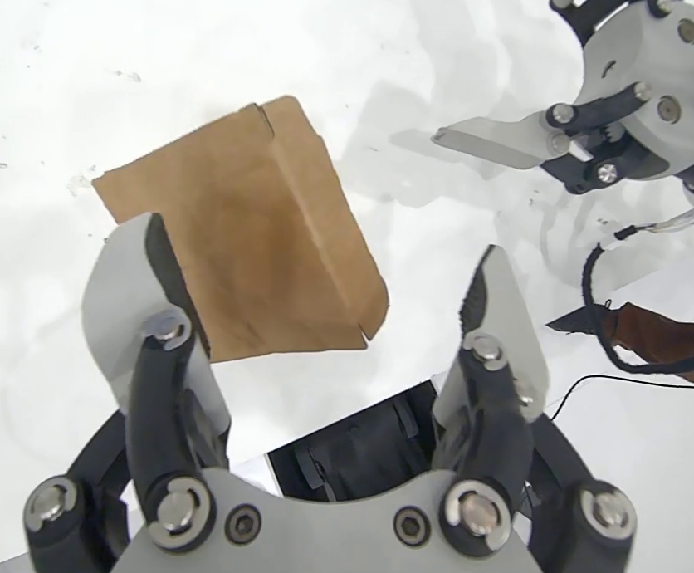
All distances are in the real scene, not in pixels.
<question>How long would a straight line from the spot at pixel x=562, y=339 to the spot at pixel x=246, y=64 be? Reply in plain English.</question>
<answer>The estimated distance from the spot at pixel x=246, y=64 to the spot at pixel x=562, y=339 is 120.4 cm.</answer>
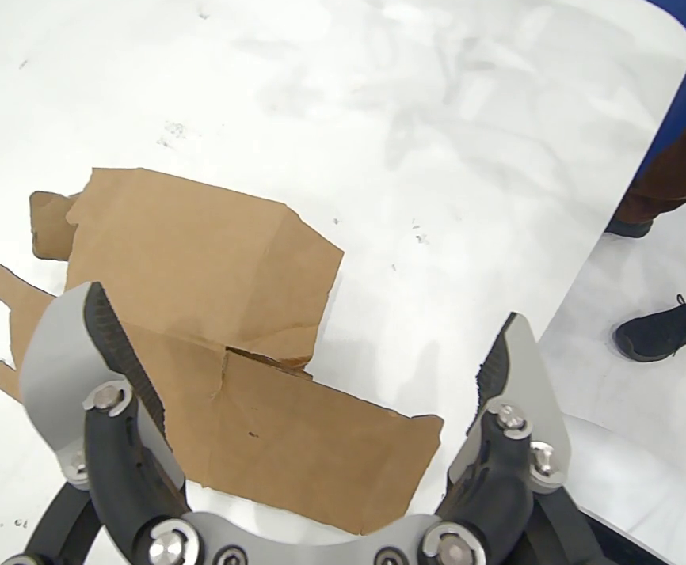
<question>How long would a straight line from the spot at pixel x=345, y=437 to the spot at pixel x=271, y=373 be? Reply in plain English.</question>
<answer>The estimated distance from the spot at pixel x=271, y=373 to the spot at pixel x=345, y=437 is 4.3 cm.</answer>
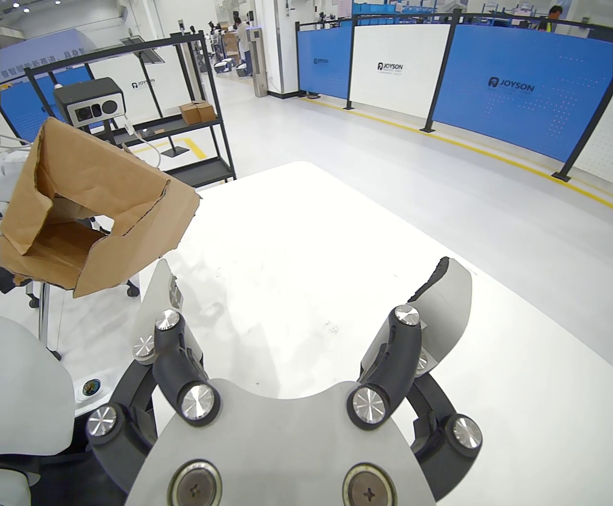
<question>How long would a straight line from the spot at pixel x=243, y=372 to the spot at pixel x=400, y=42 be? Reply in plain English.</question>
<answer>The estimated distance from the spot at pixel x=400, y=42 to the spot at pixel x=243, y=372 is 366.6 cm.</answer>
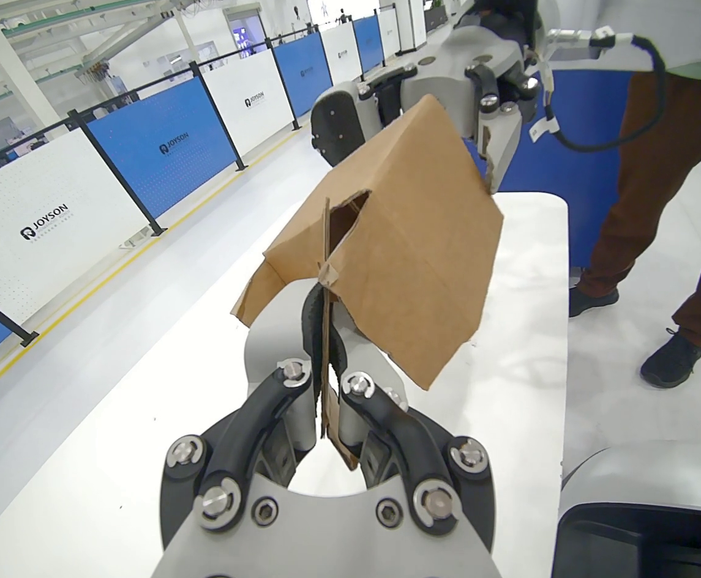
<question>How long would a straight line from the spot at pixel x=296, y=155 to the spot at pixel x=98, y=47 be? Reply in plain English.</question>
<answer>The estimated distance from the spot at pixel x=98, y=47 to the spot at pixel x=296, y=155 is 361.1 cm.</answer>
